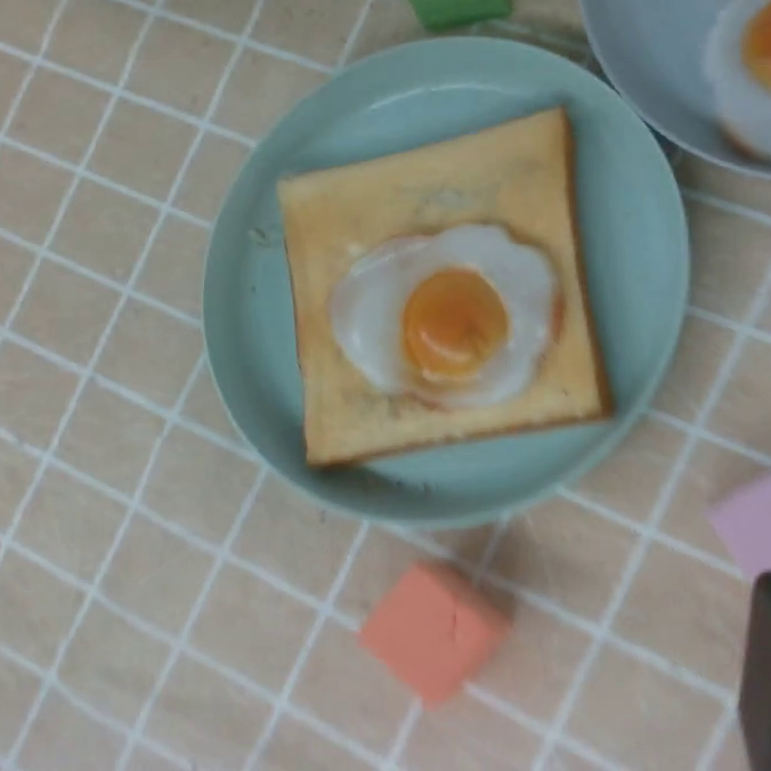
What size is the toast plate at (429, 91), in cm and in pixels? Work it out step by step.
Actual size ≈ 18.3 cm
Opposite edges: (445, 39), (445, 526)
Size in the image = 526 - 39 = 487 px
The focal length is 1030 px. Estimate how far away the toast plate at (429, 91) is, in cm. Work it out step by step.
Distance = focal length * actual size / size in the image = 1030 * 18.3 / 487 = 38.7 cm
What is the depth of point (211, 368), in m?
0.401
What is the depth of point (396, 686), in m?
0.381
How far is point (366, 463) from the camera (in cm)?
39.5
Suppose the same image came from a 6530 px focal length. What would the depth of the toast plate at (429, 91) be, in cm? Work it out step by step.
Distance = focal length * actual size / size in the image = 6530 * 18.3 / 487 = 245.4 cm
